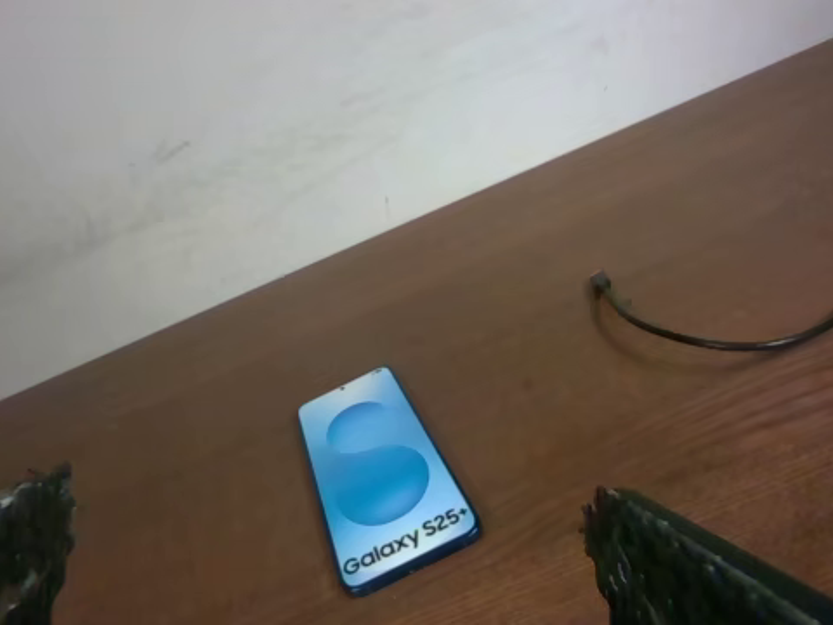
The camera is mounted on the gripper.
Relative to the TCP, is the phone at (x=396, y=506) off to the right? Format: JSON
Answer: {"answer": true}
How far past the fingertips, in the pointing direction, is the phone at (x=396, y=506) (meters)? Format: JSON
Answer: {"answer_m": 0.155}
